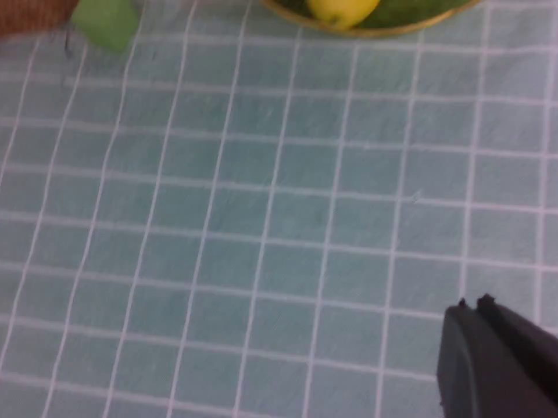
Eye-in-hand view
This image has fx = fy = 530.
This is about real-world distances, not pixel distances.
How long would a straight line from pixel (x=342, y=18) to pixel (x=308, y=54) be?
Pixel (x=342, y=18) and pixel (x=308, y=54) are 0.041 m apart.

How far does pixel (x=392, y=171) lie from the point of view of this shot?
From the lens, pixel (x=392, y=171) is about 0.390 m away.

What depth does the camera see pixel (x=158, y=97) at?
The camera is separated from pixel (x=158, y=97) by 0.442 m.

Okay, pixel (x=92, y=61) versus pixel (x=342, y=18): which one's closer to the camera?
Out of pixel (x=92, y=61) and pixel (x=342, y=18), closest to the camera is pixel (x=342, y=18).

Estimate the camera's range to pixel (x=308, y=54).
In camera coordinates, pixel (x=308, y=54) has a depth of 0.426 m.

